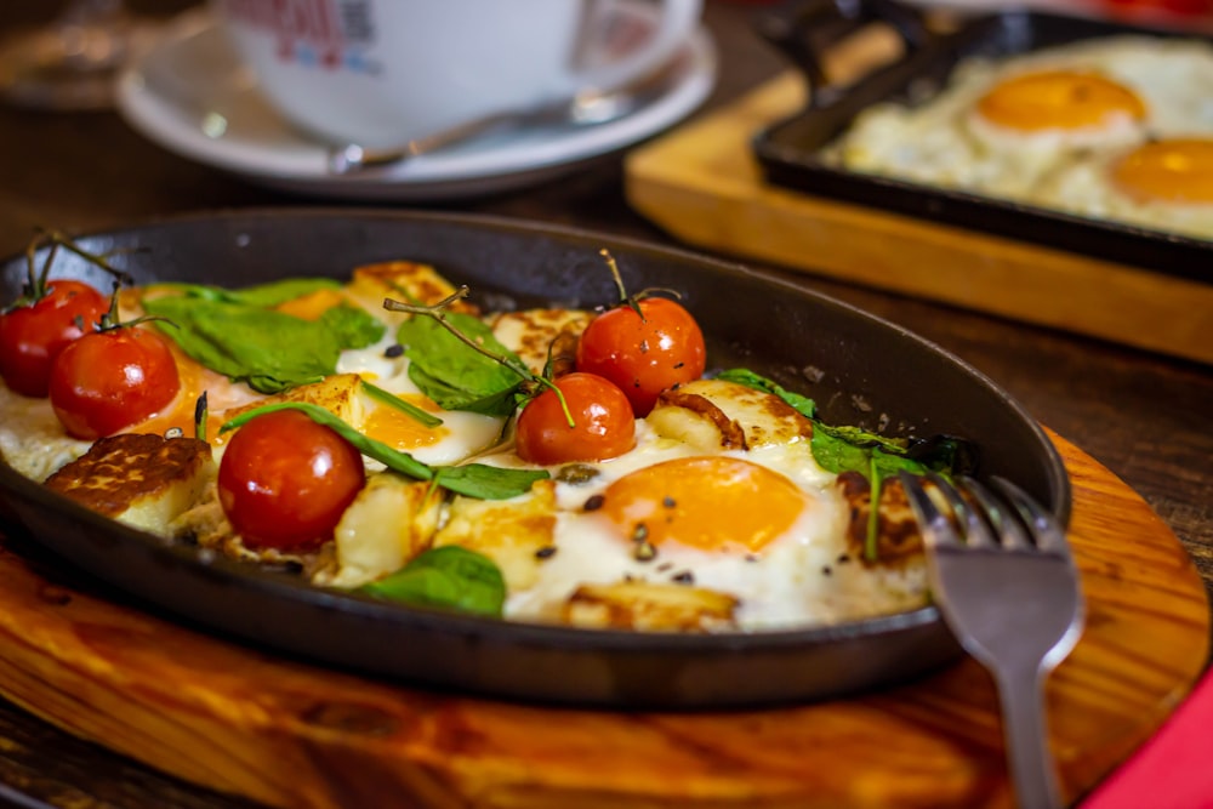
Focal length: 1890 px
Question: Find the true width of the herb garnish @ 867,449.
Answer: 2.5 centimetres

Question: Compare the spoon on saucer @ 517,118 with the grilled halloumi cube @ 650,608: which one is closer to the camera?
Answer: The grilled halloumi cube is nearer.

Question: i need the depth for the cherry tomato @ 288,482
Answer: Estimated at 36.3 centimetres.

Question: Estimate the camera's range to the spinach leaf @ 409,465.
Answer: Looks like 37.4 centimetres.

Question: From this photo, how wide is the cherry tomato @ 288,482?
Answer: About 2.8 centimetres, judging by the image.

